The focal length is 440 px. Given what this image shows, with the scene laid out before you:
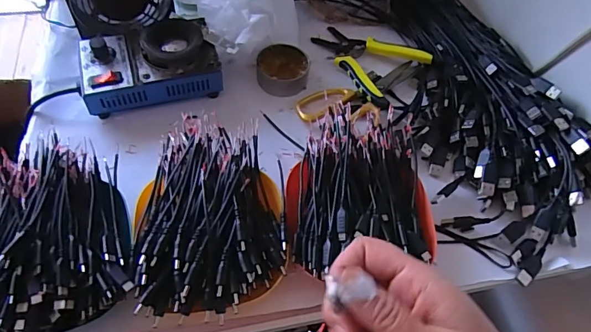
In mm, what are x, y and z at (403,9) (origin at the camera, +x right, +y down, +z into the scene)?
(148, -215, 599)

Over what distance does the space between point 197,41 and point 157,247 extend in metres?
0.248

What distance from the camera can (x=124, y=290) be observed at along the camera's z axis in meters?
0.345

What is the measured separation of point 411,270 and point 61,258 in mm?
266

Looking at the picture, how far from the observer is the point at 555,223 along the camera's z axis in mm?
430

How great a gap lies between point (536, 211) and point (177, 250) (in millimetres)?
349

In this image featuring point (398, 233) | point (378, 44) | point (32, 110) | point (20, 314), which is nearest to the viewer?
point (20, 314)

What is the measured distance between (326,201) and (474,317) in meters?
0.191

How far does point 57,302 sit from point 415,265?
26.8 cm

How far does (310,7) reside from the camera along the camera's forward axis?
59.9 centimetres

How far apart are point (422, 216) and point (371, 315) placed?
0.205 metres

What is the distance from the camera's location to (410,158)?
0.438 meters

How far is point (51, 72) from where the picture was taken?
52.4 centimetres

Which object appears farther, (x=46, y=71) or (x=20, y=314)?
(x=46, y=71)

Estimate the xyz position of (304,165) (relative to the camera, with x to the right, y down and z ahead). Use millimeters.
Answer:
(9, -1, 435)

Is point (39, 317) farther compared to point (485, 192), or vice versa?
point (485, 192)

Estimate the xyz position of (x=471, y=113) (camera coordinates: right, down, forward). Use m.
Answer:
(0.197, -0.058, 0.488)

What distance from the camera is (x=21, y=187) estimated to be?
1.278 ft

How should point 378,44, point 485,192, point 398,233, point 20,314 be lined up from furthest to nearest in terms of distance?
point 378,44, point 485,192, point 398,233, point 20,314

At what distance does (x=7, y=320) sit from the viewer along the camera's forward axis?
12.69 inches

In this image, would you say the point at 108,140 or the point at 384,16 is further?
the point at 384,16

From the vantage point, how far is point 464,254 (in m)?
0.431

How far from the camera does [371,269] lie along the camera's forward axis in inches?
9.98
